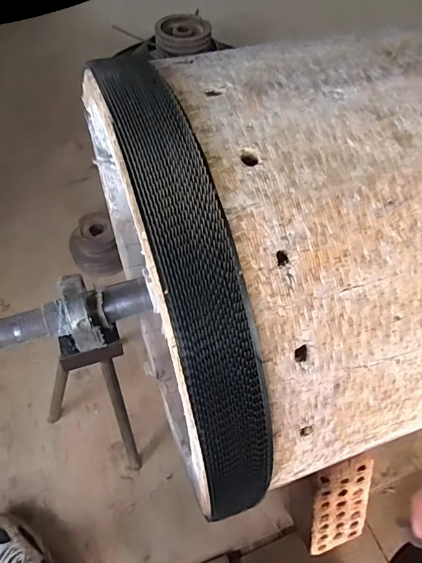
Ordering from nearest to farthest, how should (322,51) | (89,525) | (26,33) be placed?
(322,51) < (89,525) < (26,33)

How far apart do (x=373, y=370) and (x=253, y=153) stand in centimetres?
23.0

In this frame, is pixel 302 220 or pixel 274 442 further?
pixel 274 442

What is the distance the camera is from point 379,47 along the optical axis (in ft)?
1.492

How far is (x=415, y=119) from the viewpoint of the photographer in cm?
40.1

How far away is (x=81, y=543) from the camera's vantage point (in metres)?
0.775

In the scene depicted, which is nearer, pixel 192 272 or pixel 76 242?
pixel 192 272

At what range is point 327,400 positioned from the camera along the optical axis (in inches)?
15.20

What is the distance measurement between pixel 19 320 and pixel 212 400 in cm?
34.3

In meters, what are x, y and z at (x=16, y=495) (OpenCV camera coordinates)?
(-0.383, 0.420, 0.817)

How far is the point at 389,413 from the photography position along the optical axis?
43.5 centimetres

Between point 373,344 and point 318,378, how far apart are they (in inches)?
2.40

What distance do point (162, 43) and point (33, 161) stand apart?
1.965 feet

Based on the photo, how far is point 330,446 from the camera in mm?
437

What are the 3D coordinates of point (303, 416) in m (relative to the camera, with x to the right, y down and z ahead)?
(0.086, 0.125, 0.385)

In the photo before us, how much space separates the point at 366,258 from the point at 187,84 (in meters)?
0.237

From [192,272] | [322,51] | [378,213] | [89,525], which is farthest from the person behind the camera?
[89,525]

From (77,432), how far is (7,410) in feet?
0.546

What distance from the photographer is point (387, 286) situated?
37.2 cm

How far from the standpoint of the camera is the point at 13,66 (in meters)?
1.748

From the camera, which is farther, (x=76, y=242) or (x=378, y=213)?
(x=76, y=242)

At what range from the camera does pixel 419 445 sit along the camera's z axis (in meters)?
0.882

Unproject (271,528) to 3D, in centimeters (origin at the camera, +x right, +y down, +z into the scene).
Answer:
(11.7, 47.6, 79.8)
